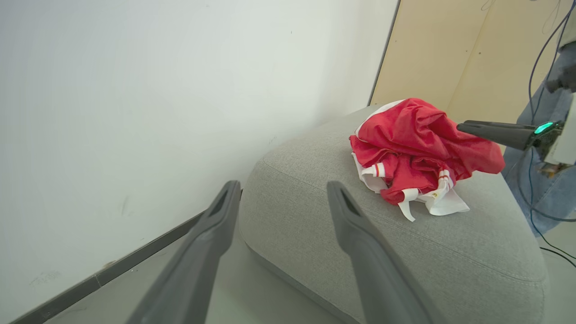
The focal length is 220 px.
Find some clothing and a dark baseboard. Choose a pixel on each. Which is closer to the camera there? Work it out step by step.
Clothing: at (415, 154), depth ≈ 36.3 cm
Dark baseboard: at (120, 264), depth ≈ 54.9 cm
Depths: 36.3 < 54.9
Answer: clothing
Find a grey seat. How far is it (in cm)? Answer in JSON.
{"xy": [469, 252], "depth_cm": 31.5}
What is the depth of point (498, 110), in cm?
134.8
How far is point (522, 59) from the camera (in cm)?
122.2
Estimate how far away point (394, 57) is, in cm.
158.7
